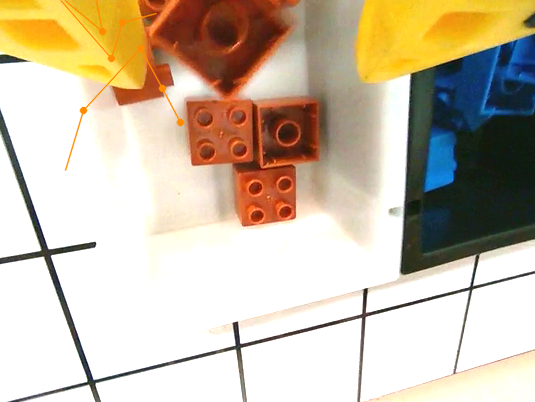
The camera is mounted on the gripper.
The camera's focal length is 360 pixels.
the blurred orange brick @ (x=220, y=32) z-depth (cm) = 16.1
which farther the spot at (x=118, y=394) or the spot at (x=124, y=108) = spot at (x=118, y=394)
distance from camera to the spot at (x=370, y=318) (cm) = 28.5
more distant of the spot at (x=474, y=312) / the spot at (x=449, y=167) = spot at (x=474, y=312)
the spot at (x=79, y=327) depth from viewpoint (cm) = 22.1
